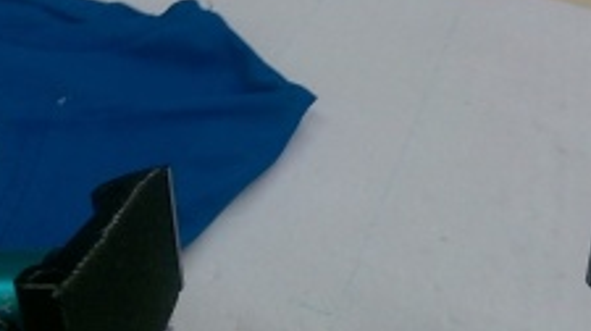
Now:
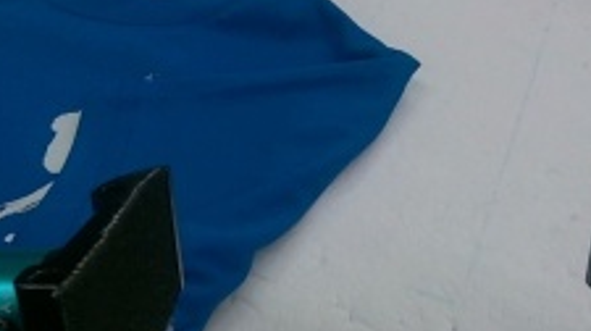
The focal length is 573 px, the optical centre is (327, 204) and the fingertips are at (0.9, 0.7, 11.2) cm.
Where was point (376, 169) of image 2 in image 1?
[271, 193]
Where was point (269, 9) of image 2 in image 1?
[181, 40]
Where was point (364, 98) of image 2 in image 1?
[263, 128]
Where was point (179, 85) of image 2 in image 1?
[91, 109]
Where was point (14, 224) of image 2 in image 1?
out of view
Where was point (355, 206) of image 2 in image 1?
[249, 226]
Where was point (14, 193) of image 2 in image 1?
out of view
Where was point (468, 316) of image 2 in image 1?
[343, 325]
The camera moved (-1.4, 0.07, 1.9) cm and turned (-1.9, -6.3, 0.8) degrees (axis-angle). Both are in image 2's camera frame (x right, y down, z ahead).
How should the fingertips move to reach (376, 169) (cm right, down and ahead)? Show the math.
In image 1: (271, 193)
Lens distortion: small
With the camera's turn undone = (271, 193) rotated by (1.9, 6.3, -0.8) degrees = (334, 174)
Parallax in x = 334 − 376 = -42 px
Pixels from centre = 334 − 327 = 7 px
Depth = (focal length × move right − pixels from centre × move ahead) / parallax = (573 × (-1.4) − 7 × 1.9) / (-42) = (-802.2 − 13.3) / (-42) = -815.5 / (-42) = 19.4 cm
Right of the camera = (x − centre x) × depth / focal length = (376 − 327) × 19.4 / 573 = 1.7 cm
Down from the camera = (y − centre y) × depth / focal length = (169 − 204) × 19.4 / 573 = -1.2 cm
Offset = (right, down, depth) − fingertips = (1.7, -1.2, 19.4) − (0.9, 0.7, 11.2) = (0.8, -1.9, 8.2) cm
Between the fingers? no
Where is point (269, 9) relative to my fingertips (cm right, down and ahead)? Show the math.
In image 1: (181, 40)
Lens distortion: small
With the camera's turn undone = (181, 40) rotated by (1.9, 6.3, -0.8) degrees = (243, 25)
Parallax in x = 243 − 269 = -26 px
Pixels from centre = 243 − 327 = -84 px
Depth = (focal length × move right − pixels from centre × move ahead) / parallax = (573 × (-1.4) − (-84) × 1.9) / (-26) = (-802.2 − (-159.6)) / (-26) = -642.6 / (-26) = 24.7 cm
Right of the camera = (x − centre x) × depth / focal length = (269 − 327) × 24.7 / 573 = -2.5 cm
Down from the camera = (y − centre y) × depth / focal length = (9 − 204) × 24.7 / 573 = -8.4 cm
Offset = (right, down, depth) − fingertips = (-2.5, -8.4, 24.7) − (0.9, 0.7, 11.2) = (-3.4, -9.1, 13.5) cm
Between the fingers? no
